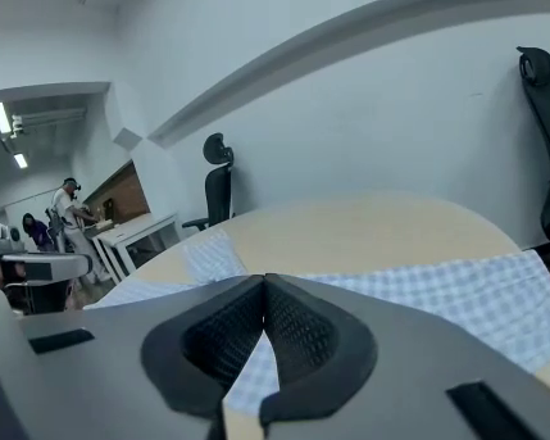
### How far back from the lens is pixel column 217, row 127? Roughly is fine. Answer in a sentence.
The camera sees pixel column 217, row 127 at a depth of 1217 mm.

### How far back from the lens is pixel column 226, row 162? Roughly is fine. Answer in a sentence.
The camera sees pixel column 226, row 162 at a depth of 1060 mm.

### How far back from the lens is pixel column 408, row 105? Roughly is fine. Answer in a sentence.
The camera sees pixel column 408, row 105 at a depth of 706 mm.

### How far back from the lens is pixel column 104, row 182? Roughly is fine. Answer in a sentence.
The camera sees pixel column 104, row 182 at a depth of 2579 mm.

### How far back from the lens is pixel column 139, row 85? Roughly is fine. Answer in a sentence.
The camera sees pixel column 139, row 85 at a depth of 1221 mm.

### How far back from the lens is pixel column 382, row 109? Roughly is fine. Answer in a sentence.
The camera sees pixel column 382, row 109 at a depth of 765 mm.

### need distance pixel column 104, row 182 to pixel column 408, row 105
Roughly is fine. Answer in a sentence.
Measured in 3D, the distance from pixel column 104, row 182 to pixel column 408, row 105 is 3975 mm.

